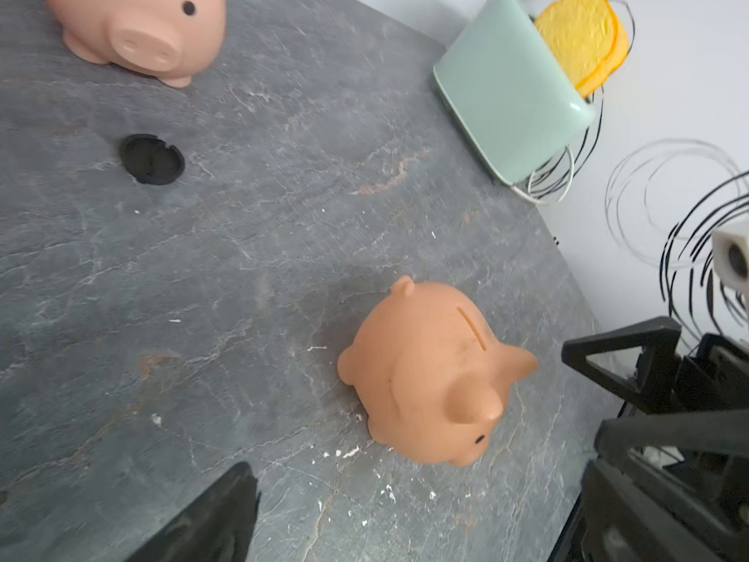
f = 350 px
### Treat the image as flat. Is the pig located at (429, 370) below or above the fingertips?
above

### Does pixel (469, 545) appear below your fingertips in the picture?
yes

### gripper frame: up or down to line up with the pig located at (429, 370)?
down

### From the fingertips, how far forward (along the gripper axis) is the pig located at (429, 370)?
10 centimeters

